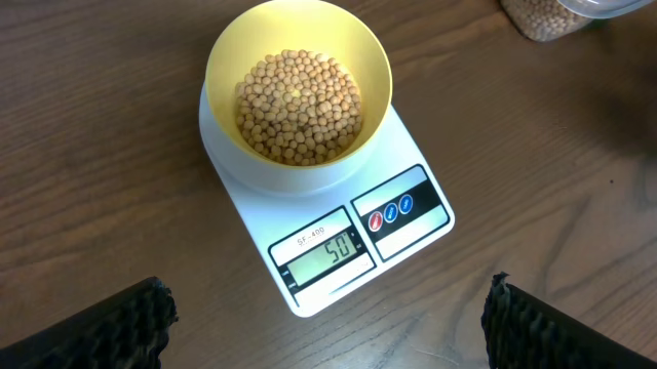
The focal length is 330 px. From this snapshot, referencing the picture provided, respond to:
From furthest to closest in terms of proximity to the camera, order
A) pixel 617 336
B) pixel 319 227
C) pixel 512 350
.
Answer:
pixel 617 336
pixel 319 227
pixel 512 350

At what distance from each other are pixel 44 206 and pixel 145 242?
0.08 m

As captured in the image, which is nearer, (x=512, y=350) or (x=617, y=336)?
(x=512, y=350)

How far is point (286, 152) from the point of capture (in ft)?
0.76

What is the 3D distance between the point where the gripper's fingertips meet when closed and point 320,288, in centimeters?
16.1

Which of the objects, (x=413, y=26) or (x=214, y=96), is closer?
(x=214, y=96)

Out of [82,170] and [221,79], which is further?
[82,170]

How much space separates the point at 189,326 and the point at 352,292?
0.418 feet

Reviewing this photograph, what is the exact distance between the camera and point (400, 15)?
324 millimetres

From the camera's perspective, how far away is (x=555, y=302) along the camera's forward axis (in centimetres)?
28.2

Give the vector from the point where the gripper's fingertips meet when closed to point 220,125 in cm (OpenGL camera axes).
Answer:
(-6.5, 6.9, -10.4)

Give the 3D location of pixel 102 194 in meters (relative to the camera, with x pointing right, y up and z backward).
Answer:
(-0.183, -0.007, -0.264)

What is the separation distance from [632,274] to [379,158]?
253 millimetres

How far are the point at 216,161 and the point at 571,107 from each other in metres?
0.34

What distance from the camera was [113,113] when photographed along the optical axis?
0.913 ft

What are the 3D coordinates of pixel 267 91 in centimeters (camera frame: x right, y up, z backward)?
(-4.6, 6.8, -24.1)

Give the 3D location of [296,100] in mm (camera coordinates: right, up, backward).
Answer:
(-25, 61, -240)

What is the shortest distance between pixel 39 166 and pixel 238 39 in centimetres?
19.6

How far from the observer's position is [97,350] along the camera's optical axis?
69 millimetres

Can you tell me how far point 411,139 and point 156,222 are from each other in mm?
216

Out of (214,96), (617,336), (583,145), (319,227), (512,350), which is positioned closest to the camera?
(512,350)

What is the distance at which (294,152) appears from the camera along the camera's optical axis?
23.3 cm

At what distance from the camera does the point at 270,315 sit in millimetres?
258

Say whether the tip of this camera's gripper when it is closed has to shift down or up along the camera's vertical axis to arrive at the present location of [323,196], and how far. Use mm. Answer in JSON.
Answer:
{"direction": "up", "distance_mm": 25}

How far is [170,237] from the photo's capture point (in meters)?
0.26

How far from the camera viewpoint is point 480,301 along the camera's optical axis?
0.906 ft

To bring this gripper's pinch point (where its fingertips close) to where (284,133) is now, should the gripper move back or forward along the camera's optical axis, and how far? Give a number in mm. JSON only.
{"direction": "forward", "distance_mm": 138}
